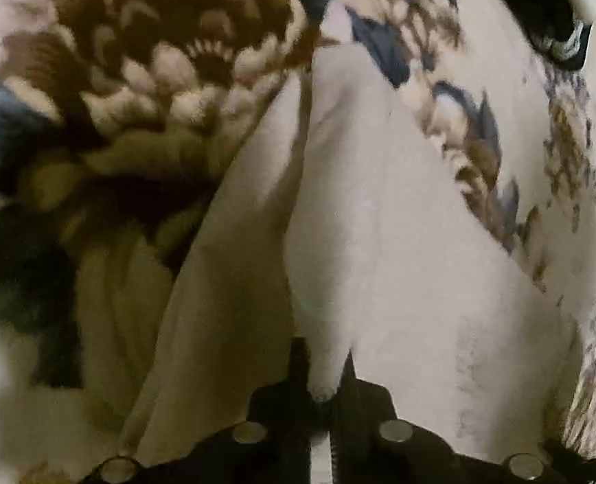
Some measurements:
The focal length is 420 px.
1. Report the point-to-point distance between the point at (594, 401) and the point at (259, 221). In m, please. Number only.
0.597
2. For this image, determine the depth of the point at (18, 303). In m, please. Number only.
0.122
3. What is the distance between the camera and the point at (594, 401), in m? Number only.
0.474
4. Is the point at (7, 336) less than 0.2 meters away from where the picture was taken? Answer yes or no.
Yes
5. The point at (592, 287) is how far from the camera, in m? Number only.
0.419
6. So which is further, the point at (259, 221) or the point at (594, 199)?
point at (594, 199)
